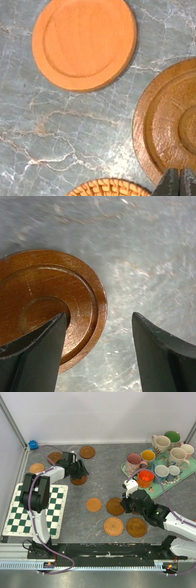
How far apart, point to point, are the surface at (31, 178) and the orange coaster located at (84, 38)? Answer: 5 in
What depth does the camera see the surface at (135, 125) at? Answer: 10 in
what is distance of the orange coaster located at (84, 38) to the camera Answer: 12 in
What's the z-distance of the surface at (31, 178) from the camera? Answer: 12 in
Judging from the image, how far is the surface at (95, 33) from the surface at (89, 59)? Answer: 1 in
How far away does the surface at (62, 44) sit from the point where this was shot? Answer: 12 in
